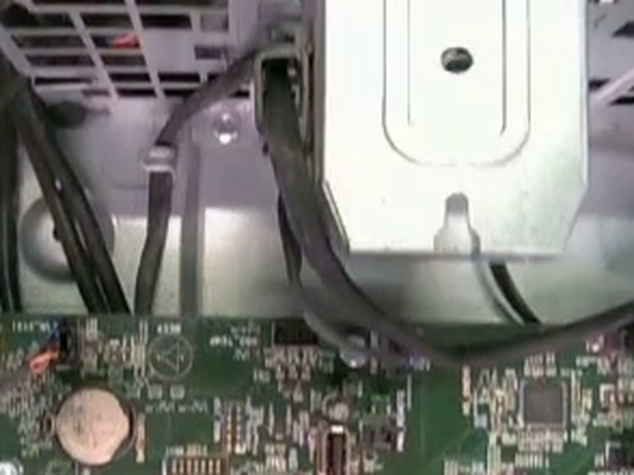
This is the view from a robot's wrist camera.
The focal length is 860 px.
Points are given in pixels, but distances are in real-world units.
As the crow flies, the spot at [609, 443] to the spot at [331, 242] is 11.5 cm.
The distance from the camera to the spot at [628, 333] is 23.1 cm.
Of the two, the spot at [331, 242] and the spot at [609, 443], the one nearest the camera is the spot at [331, 242].
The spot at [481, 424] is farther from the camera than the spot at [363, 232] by 7.9 cm.
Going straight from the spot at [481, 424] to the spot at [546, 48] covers 11.2 cm.
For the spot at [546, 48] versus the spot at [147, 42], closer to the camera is the spot at [546, 48].
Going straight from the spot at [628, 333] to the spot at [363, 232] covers 10.6 cm.
